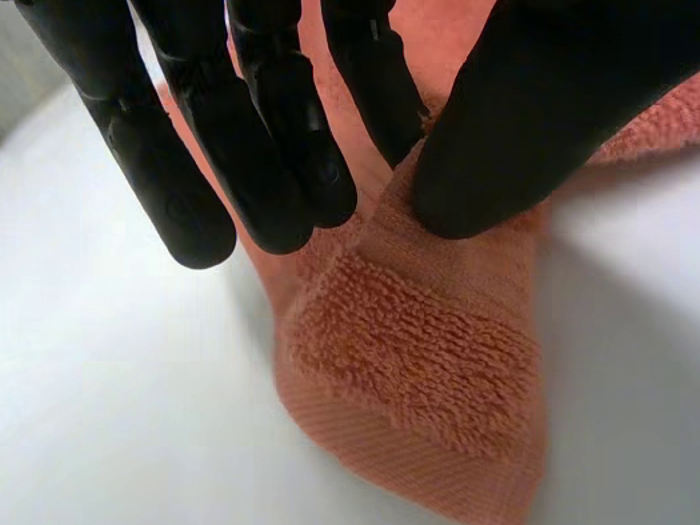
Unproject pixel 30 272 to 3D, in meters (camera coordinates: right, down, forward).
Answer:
(-0.203, 0.006, 0.326)

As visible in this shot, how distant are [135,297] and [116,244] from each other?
57mm

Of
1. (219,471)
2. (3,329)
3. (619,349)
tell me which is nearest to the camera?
(619,349)

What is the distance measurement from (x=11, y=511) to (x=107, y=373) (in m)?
0.061

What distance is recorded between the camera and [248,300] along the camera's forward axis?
7.63 inches

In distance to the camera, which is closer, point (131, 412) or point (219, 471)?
point (219, 471)

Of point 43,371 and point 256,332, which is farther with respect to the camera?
point 43,371

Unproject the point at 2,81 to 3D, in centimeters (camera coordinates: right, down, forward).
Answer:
(-40.8, -21.2, 59.9)

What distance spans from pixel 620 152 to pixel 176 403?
163mm

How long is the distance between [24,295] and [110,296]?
0.100m

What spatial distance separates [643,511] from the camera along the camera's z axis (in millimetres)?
106

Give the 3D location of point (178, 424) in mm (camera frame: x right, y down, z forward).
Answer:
(-59, 56, 178)

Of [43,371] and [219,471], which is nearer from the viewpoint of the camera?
[219,471]

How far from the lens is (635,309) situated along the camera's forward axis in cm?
12.5

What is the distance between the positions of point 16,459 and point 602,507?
0.727ft

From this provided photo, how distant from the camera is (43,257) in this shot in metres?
0.326

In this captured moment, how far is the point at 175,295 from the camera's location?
0.221m

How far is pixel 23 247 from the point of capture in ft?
1.182

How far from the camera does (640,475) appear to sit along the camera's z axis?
10.9 cm

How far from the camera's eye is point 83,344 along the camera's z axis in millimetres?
239

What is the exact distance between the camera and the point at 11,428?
23.1 centimetres

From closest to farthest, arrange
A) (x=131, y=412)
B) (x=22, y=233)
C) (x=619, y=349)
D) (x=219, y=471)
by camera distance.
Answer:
(x=619, y=349) → (x=219, y=471) → (x=131, y=412) → (x=22, y=233)

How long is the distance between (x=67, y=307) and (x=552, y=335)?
241 mm
